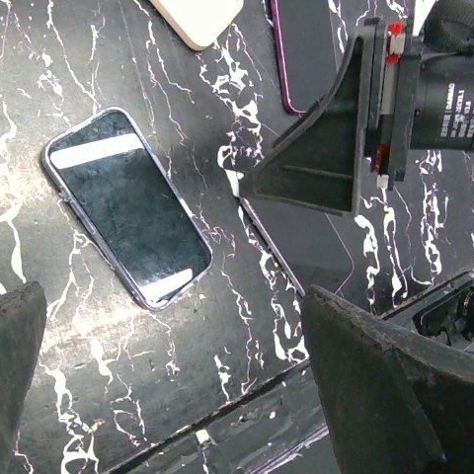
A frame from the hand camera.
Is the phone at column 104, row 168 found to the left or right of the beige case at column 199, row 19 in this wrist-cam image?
left
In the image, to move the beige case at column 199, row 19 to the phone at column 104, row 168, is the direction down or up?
down
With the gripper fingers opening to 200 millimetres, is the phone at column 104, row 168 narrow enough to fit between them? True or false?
true
